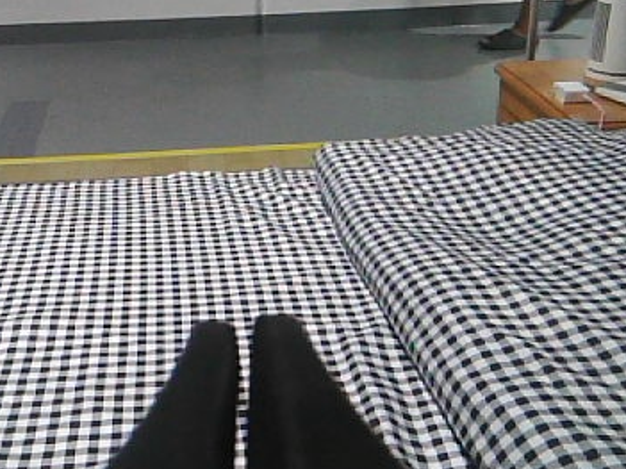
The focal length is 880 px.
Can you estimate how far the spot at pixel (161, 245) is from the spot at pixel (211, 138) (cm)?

About 197.9 centimetres apart.

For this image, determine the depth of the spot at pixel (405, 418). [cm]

87.2 centimetres.

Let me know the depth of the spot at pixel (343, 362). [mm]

I'd estimate 956 millimetres.

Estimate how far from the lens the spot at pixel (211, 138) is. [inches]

123.6 inches, roughly.

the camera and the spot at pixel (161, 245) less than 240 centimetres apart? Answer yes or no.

yes

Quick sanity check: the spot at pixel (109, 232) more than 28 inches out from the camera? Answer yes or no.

yes

